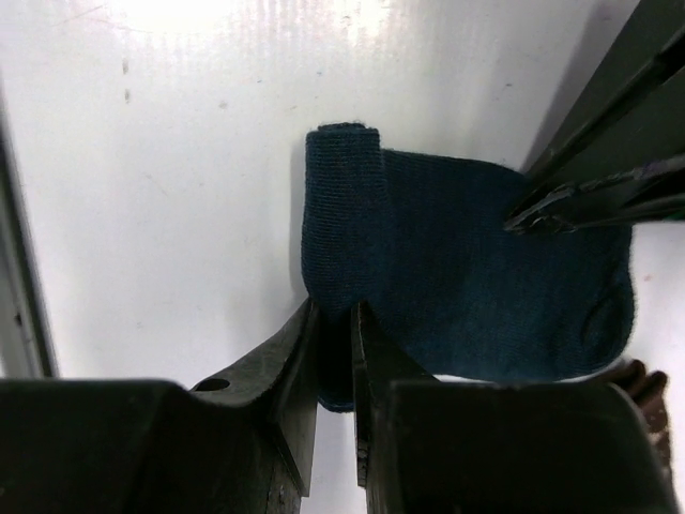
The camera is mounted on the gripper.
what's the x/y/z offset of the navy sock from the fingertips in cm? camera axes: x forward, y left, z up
0.3, -5.3, 0.5
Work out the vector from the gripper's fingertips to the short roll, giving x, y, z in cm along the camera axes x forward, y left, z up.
-2.4, -0.3, 3.0
